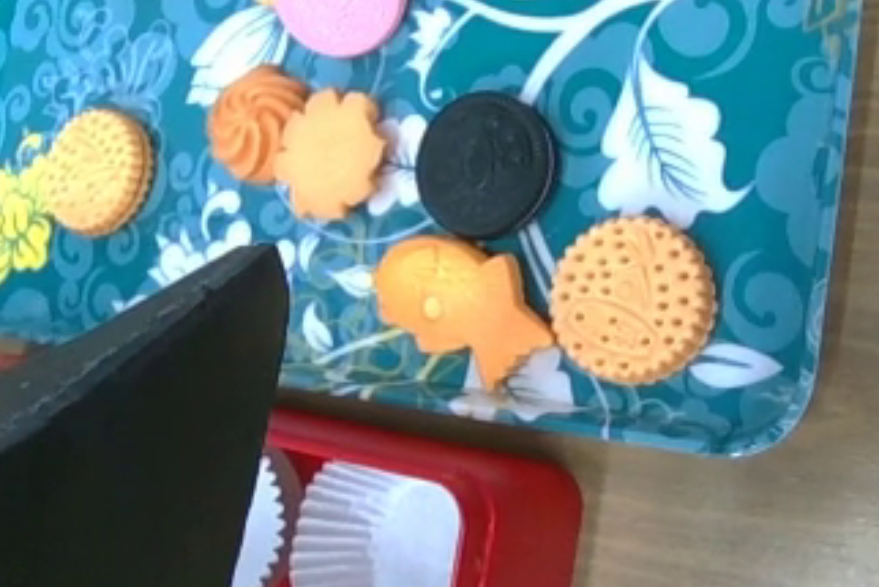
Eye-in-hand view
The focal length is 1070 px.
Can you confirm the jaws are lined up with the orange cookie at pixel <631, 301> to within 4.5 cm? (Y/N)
N.

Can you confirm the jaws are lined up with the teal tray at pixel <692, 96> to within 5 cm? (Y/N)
N.

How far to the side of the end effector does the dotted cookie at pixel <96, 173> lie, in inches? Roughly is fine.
7 in left or so.

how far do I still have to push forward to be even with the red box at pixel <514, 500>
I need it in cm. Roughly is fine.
It's 5 cm.

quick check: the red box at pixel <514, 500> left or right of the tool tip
Going by the photo, left.

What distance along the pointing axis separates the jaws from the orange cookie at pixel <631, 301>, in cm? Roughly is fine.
About 10 cm.

